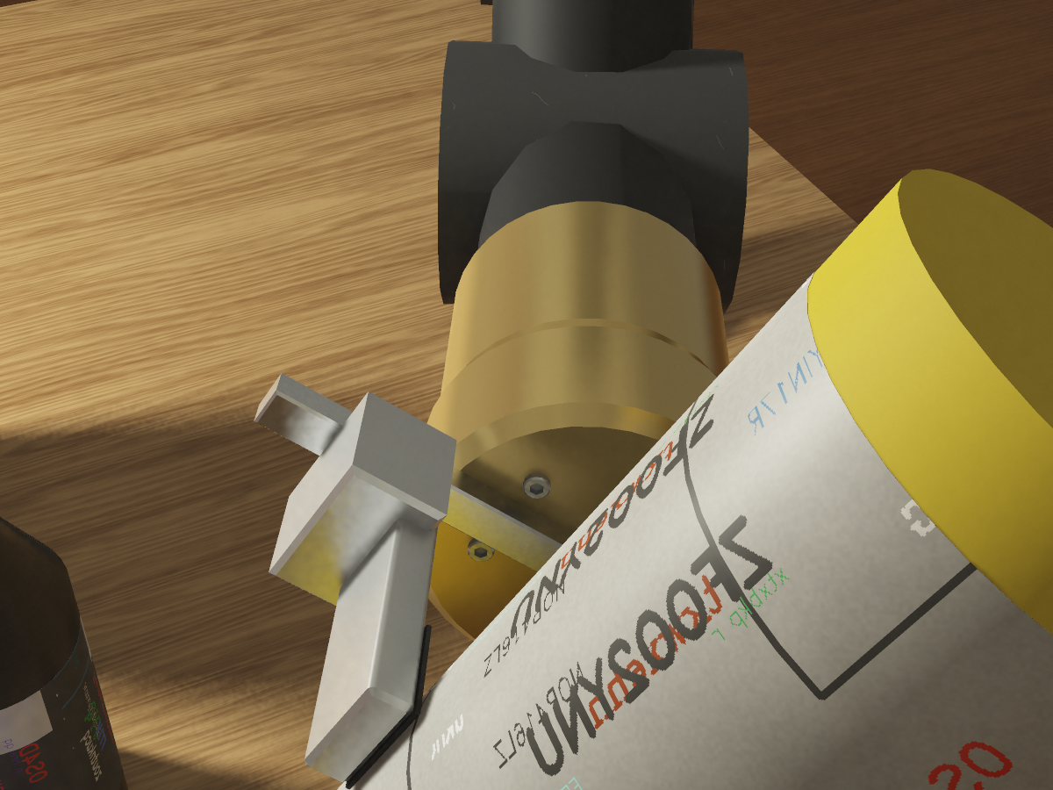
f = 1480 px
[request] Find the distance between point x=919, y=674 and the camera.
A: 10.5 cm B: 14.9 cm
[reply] B: 14.9 cm
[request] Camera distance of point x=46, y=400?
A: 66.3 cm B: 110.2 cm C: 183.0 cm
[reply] A: 66.3 cm
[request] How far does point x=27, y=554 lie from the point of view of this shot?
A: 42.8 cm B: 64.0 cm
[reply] A: 42.8 cm
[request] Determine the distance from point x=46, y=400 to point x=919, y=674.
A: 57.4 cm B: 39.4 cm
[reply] A: 57.4 cm
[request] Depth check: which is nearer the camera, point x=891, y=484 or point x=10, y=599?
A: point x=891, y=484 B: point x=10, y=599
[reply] A: point x=891, y=484
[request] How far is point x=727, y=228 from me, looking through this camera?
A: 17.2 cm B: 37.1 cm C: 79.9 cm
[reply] B: 37.1 cm
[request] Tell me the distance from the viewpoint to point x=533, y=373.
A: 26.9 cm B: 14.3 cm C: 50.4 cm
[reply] A: 26.9 cm
